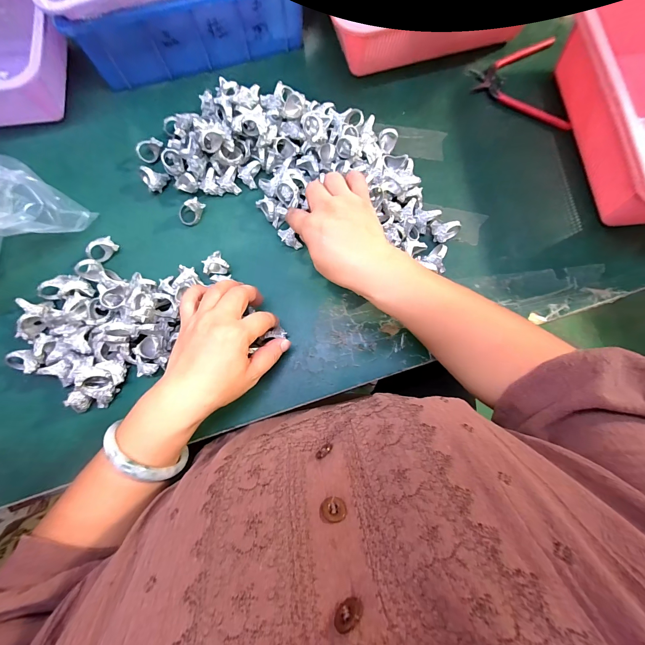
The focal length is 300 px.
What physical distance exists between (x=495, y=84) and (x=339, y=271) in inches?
14.61

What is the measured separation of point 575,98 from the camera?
0.381 metres

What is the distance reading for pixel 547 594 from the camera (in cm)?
12.0

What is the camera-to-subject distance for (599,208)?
1.191 feet

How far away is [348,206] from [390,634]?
0.280m

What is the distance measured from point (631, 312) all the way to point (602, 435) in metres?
1.222

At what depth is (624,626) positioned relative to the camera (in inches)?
4.26

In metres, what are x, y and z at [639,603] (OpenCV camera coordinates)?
(0.119, 0.105, 0.113)

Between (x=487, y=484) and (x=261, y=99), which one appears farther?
(x=261, y=99)

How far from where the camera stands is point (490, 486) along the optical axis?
0.509ft

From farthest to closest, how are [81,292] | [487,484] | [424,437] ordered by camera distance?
1. [81,292]
2. [424,437]
3. [487,484]

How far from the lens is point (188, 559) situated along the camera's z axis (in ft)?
0.492

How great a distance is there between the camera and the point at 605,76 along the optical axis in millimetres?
315

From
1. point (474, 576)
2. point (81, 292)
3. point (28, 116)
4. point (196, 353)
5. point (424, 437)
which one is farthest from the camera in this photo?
point (28, 116)

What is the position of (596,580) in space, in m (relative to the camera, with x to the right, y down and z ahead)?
(0.108, 0.102, 0.119)

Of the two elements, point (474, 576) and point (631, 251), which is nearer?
point (474, 576)

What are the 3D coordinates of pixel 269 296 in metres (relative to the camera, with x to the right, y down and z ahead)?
(-0.063, -0.031, 0.357)

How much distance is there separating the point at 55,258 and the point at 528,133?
2.006ft

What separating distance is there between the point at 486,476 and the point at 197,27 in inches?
21.62

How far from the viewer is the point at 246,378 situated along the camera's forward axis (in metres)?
0.271

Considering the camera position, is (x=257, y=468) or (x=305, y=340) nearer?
(x=257, y=468)

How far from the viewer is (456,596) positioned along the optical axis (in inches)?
4.84

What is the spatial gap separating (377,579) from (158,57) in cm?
57.3
